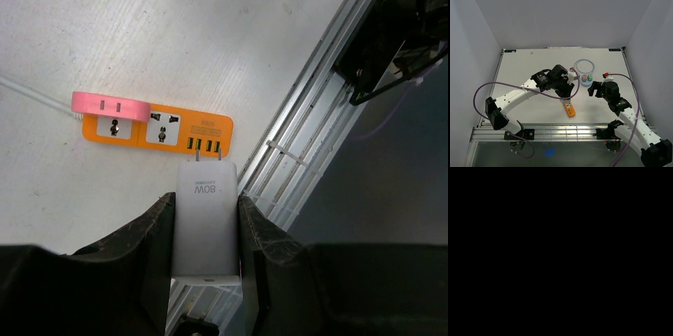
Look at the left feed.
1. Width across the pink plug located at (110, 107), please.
1.6 centimeters.
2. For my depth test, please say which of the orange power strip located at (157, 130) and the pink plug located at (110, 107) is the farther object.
The orange power strip.
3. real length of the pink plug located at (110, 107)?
6.3 centimeters.
